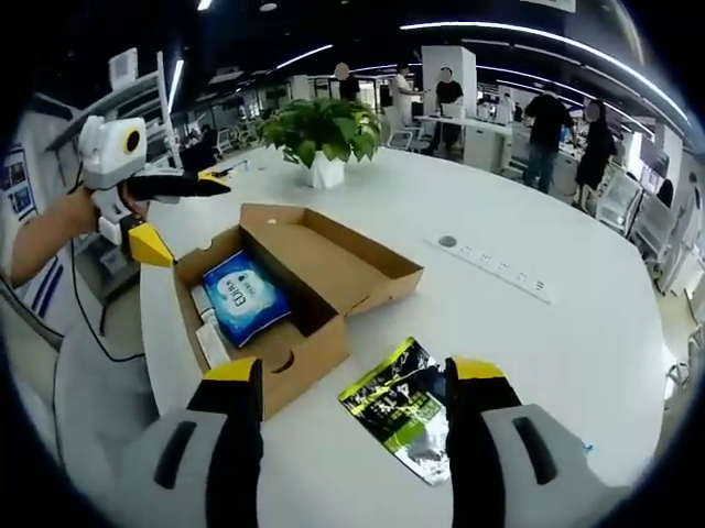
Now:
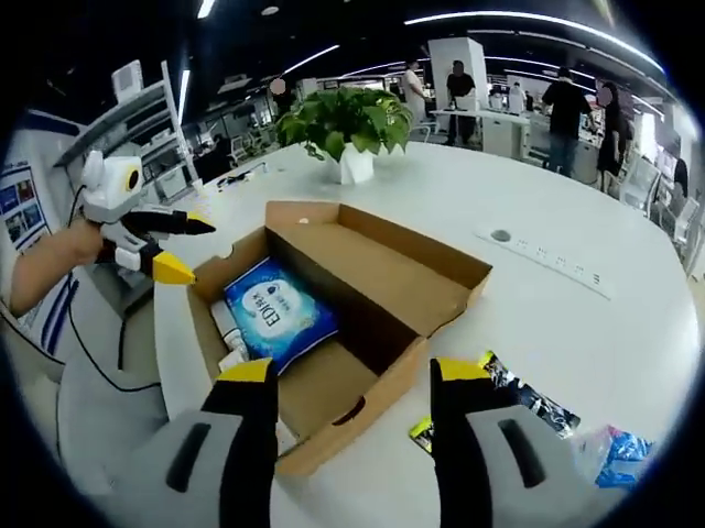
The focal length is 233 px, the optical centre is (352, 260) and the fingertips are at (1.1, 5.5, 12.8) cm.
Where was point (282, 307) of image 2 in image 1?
[248, 292]
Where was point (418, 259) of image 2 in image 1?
[365, 259]
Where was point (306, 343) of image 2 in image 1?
[265, 321]
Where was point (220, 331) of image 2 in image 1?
[198, 309]
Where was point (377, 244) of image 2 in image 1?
[332, 245]
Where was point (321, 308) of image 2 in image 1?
[278, 294]
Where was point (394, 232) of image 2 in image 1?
[347, 235]
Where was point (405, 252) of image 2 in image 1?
[355, 253]
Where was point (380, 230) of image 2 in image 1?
[336, 233]
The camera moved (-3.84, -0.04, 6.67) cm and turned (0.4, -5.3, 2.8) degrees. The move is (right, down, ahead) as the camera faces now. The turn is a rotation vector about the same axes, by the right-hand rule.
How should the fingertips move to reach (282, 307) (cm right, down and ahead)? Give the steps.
Match in image 1: (248, 292)
Lens distortion: too large to triangulate
Depth ≈ 28.2 cm
Right of the camera ≈ -8.9 cm
Down from the camera ≈ 6.0 cm
Offset = (right, down, depth) - fingertips = (-8.9, 6.0, 28.2) - (1.1, 5.5, 12.8) = (-10.0, 0.5, 15.4) cm
Between the fingers? no
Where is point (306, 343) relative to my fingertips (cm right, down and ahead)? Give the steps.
Match in image 1: (265, 321)
Lens distortion: small
Without the rotation = (265, 321) rotated by (-0.4, 5.3, -2.8) degrees = (292, 325)
Disparity in y = 325 - 343 = -18 px
Pixels from centre = 325 - 260 = 65 px
Depth = (focal length × move down - pixels from centre × move ahead) / disparity = (233 × (-0.04) - 65 × 6.67) / (-18) = (-9.32 - 433.55) / (-18) = -442.87 / (-18) = 24.6 cm
Right of the camera ≈ -5.2 cm
Down from the camera ≈ 9.4 cm
Offset = (right, down, depth) - fingertips = (-5.2, 9.4, 24.6) - (1.1, 5.5, 12.8) = (-6.3, 3.9, 11.8) cm
Between the fingers? no
